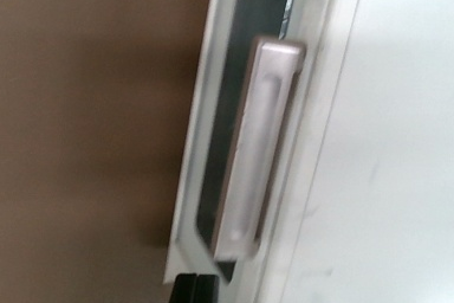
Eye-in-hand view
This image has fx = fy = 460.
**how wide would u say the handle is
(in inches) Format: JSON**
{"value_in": 1.0}

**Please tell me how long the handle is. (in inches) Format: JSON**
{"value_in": 5.3}

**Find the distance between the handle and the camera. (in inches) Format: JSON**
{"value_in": 10.0}

